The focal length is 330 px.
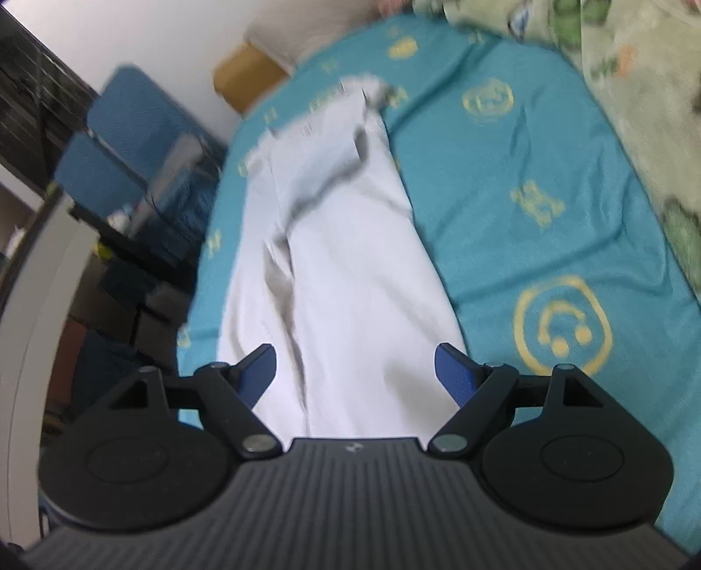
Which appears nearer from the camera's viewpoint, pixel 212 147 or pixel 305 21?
pixel 305 21

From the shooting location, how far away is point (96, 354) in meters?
0.91

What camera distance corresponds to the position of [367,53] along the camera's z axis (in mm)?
645

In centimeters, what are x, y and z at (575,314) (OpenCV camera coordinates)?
(15.1, 2.9, 18.6)

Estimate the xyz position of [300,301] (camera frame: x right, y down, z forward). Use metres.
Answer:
(-0.052, 0.028, 0.303)

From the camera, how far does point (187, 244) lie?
42.68 inches

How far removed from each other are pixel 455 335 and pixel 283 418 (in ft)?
0.52

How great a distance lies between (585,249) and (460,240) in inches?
4.31

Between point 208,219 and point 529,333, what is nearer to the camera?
point 529,333

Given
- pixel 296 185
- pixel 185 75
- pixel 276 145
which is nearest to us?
pixel 296 185

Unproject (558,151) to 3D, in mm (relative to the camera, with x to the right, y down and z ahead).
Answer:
(209, -124, 273)

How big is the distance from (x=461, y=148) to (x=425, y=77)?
0.21 m

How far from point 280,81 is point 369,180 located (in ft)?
2.74

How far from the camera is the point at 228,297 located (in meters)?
0.38

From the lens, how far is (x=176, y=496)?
0.04 metres

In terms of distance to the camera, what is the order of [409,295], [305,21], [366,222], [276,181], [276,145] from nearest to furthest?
[409,295]
[366,222]
[276,181]
[276,145]
[305,21]

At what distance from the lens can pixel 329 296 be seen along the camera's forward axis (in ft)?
0.94

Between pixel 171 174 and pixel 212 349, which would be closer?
pixel 212 349

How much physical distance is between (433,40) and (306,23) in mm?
467

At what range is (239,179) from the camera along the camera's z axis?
25.13 inches

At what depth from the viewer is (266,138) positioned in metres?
0.58

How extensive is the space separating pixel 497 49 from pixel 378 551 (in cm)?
59.1

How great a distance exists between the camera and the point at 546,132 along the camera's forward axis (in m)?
0.29
